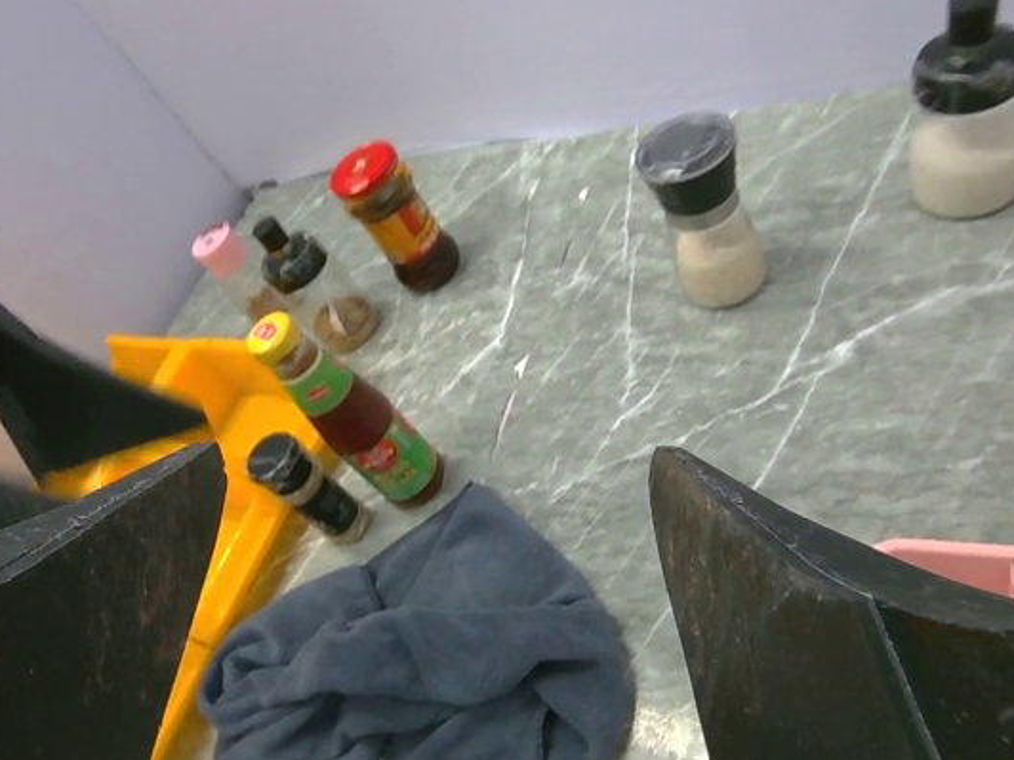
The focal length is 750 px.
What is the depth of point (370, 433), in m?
0.506
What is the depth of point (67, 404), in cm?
30.6
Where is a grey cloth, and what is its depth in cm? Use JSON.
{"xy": [464, 660], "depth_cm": 44.8}
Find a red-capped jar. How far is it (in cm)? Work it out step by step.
Pixel: (374, 183)
Endpoints: (352, 153), (443, 283)
Size in pixels = √((443 − 352)² + (283 − 153)²) = 159 px
Real size ≈ 14.3 cm
Distance = focal length × real size ÷ size in pixels = 750 × 14.3 ÷ 159 = 67.5 cm
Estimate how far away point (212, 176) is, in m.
1.023
